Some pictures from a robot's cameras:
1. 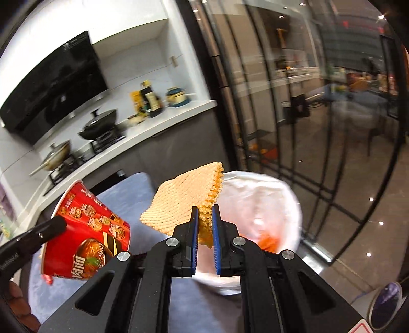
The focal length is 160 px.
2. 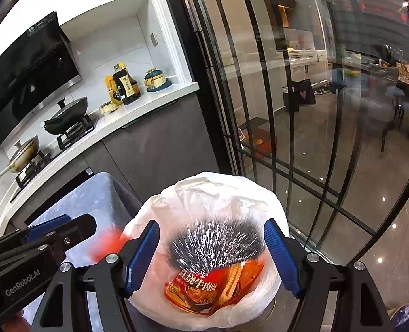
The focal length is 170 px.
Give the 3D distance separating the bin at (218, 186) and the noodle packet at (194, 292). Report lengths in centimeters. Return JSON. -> {"answer_cm": 17.9}
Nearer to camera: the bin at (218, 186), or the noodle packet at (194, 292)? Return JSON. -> {"answer": "noodle packet"}
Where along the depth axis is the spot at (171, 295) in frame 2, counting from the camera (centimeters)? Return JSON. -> {"answer_cm": 21.5}
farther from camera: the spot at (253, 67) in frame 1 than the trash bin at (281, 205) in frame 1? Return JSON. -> {"answer": true}
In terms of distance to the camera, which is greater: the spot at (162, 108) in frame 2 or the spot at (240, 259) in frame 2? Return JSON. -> {"answer": "spot at (162, 108) in frame 2"}
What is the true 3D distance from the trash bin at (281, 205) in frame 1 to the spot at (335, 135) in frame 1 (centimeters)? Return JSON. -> {"answer_cm": 34.8}
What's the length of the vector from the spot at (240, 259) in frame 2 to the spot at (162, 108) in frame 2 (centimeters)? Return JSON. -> {"answer_cm": 72.3}
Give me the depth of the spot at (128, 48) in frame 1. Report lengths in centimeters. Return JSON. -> {"answer_cm": 90.3}
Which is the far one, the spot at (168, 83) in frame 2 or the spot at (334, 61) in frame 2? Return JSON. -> {"answer": "spot at (168, 83) in frame 2"}
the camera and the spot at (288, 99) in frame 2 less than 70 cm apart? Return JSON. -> {"answer": true}
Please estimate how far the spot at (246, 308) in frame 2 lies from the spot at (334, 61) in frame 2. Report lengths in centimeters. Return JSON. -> {"answer_cm": 49.6}
